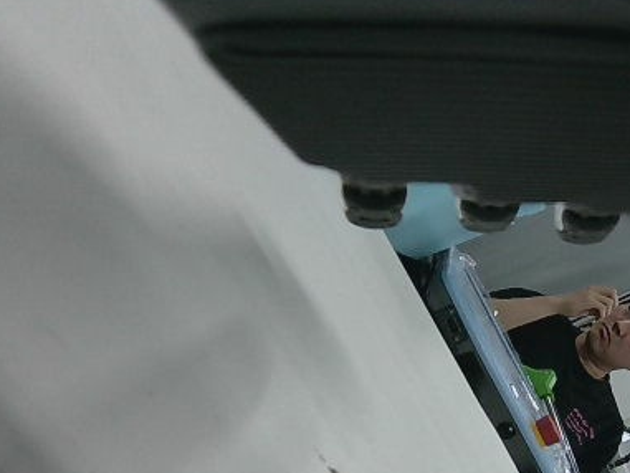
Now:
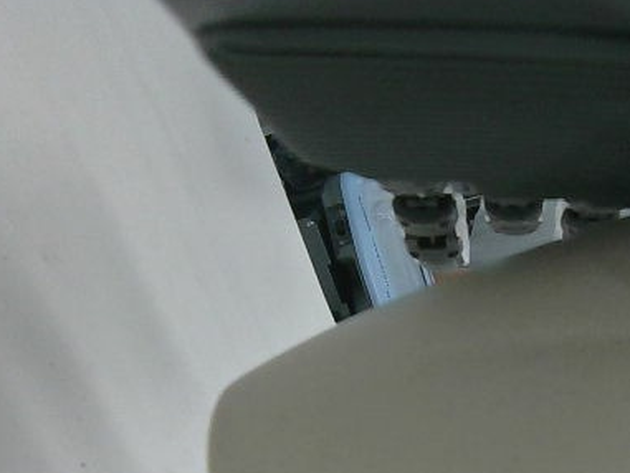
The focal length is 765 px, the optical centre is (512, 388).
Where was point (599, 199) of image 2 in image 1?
on the gripper
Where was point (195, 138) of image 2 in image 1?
[393, 299]
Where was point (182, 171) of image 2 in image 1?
[402, 336]
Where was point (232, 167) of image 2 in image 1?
[412, 311]
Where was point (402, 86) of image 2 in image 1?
on the gripper
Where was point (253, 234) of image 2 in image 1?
[438, 365]
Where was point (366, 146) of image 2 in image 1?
on the gripper
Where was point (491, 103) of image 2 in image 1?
on the gripper
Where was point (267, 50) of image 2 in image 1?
on the gripper
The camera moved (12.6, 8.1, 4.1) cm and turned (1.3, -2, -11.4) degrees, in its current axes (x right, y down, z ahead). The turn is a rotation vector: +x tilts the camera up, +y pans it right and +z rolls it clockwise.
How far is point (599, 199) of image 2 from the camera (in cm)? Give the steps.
Match in image 1: it moves with the camera, so can't triangulate
Depth by eye ≈ 10.2 cm
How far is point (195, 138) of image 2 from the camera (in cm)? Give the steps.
Match in image 1: (393, 299)
Lens distortion: small
Corrected for the turn = (393, 299) rotated by (-1.3, 2, 11.4) degrees = (438, 298)
Shift in x = 438 − 195 = 243 px
Pixels from centre = 438 − 512 = -74 px
Depth = (focal length × move right − pixels from centre × move ahead) / shift = (765 × 12.6 − (-74) × 4.1) / 243 = (9639 − (-303.4)) / 243 = 9942.4 / 243 = 40.9 cm
